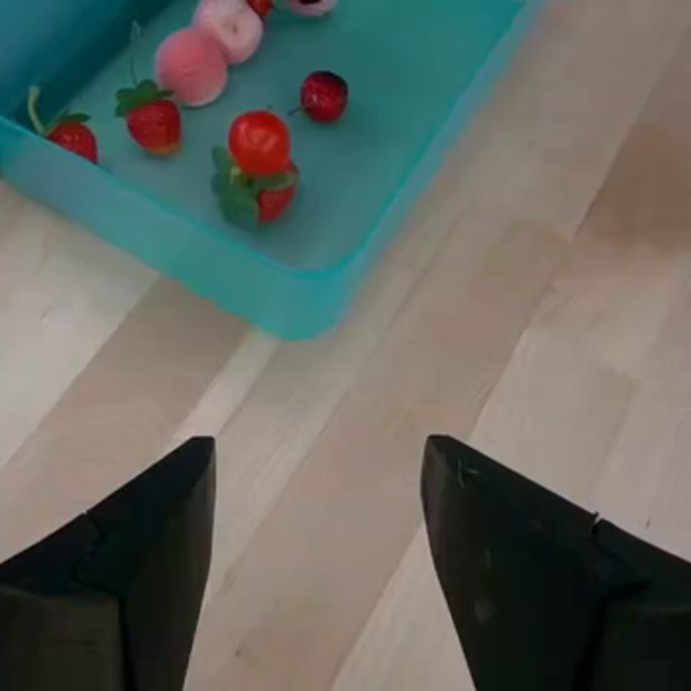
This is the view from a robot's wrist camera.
Prompt: To line up the gripper with the red strawberry at (x=144, y=106), which way, left or right, should the gripper be moved in the camera's view?
Response: left

Prompt: Suppose the planner flips the frame vertically. Which side, left or right, holds the red strawberry at (x=144, y=106)?
Response: left

